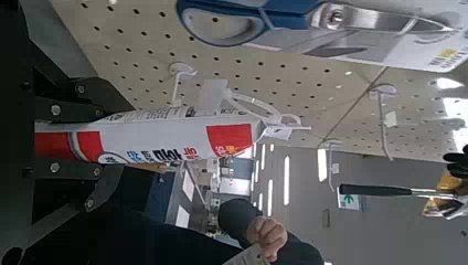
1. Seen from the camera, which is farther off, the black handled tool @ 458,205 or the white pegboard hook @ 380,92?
The black handled tool.
